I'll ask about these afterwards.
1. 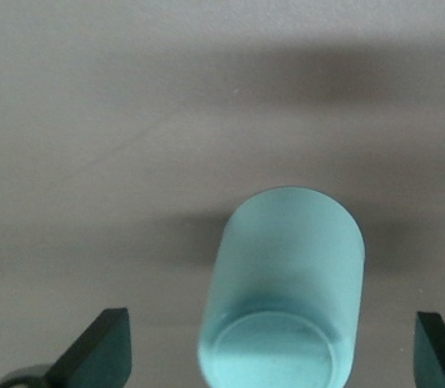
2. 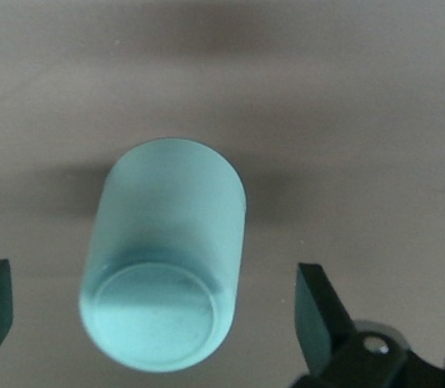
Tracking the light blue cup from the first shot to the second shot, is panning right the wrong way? yes
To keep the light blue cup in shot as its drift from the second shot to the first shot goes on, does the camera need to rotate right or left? right
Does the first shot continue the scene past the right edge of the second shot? no
